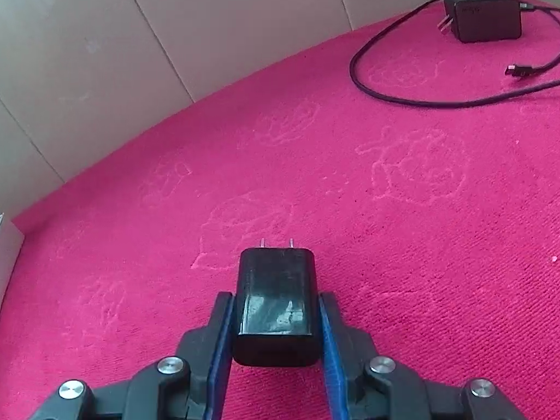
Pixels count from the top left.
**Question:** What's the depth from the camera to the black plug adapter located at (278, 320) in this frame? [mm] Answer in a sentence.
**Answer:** It's roughly 105 mm from the lens.

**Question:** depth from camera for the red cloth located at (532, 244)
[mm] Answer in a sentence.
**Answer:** It's 113 mm away.

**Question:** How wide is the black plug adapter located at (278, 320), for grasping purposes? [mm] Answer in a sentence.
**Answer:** I'd say 29 mm.

